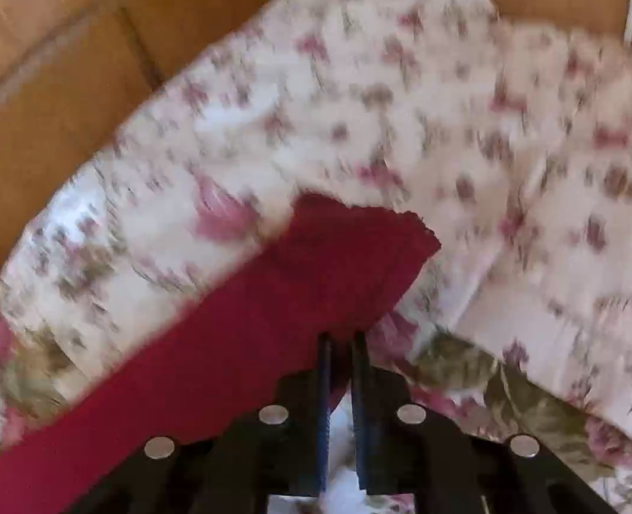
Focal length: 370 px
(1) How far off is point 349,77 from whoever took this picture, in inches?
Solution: About 10.5 inches.
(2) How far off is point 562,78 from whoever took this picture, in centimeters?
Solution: The depth is 22.0 centimeters.
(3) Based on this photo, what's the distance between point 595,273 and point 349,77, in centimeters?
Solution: That's roughly 22.6 centimeters.
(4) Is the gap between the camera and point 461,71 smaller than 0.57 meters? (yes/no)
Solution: yes
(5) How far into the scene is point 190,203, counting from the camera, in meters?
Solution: I'd estimate 0.225 meters.
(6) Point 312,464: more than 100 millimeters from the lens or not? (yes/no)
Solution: no
